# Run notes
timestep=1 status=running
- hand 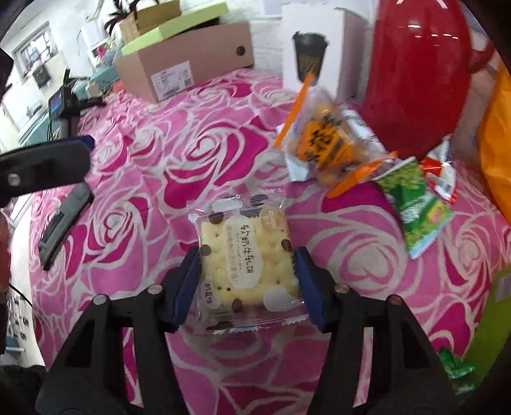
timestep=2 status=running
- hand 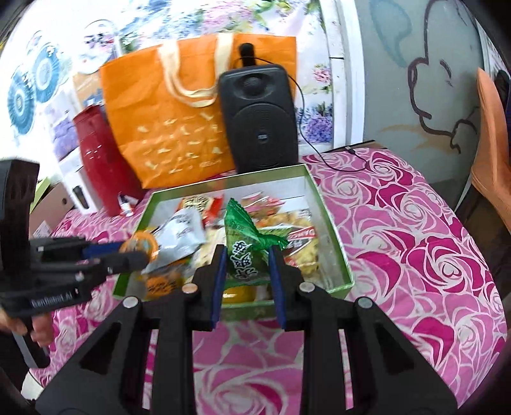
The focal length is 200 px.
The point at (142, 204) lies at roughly 44cm from the camera.
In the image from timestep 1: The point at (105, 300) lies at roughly 6cm from the camera.
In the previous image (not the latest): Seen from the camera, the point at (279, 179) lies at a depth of 16cm.
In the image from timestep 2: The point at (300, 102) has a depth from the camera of 41cm.
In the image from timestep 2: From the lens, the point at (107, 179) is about 40cm away.
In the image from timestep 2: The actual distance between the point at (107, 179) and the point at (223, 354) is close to 45cm.
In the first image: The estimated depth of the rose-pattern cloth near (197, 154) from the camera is 20cm.
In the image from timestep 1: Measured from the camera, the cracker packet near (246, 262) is 11cm away.
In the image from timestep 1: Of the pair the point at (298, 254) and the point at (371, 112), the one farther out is the point at (371, 112).
